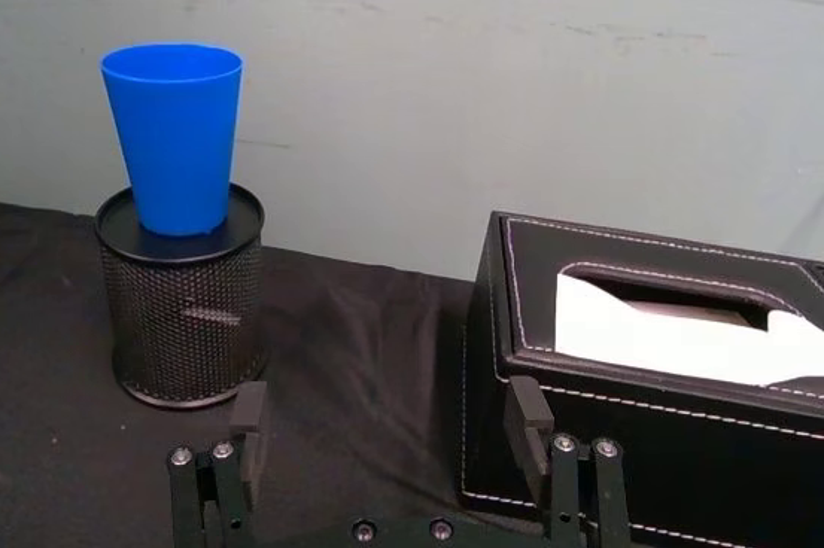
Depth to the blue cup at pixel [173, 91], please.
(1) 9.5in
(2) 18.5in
(1) 9.5in
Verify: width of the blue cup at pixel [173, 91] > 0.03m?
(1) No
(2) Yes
(2) Yes
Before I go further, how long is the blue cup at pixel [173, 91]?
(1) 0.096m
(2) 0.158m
(1) 0.096m
